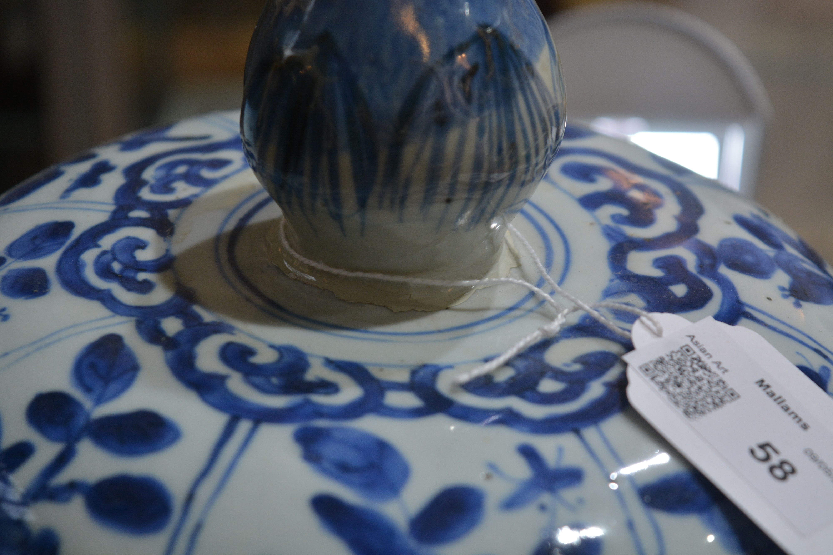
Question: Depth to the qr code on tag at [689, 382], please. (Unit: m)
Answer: 0.211 meters from the camera.

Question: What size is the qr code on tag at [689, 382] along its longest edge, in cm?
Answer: Around 1.6 centimeters, longest side.

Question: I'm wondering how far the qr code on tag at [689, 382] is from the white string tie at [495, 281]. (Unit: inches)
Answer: I'd say 1.6 inches.

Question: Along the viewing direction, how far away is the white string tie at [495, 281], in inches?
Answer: It's roughly 8.9 inches from the lens.

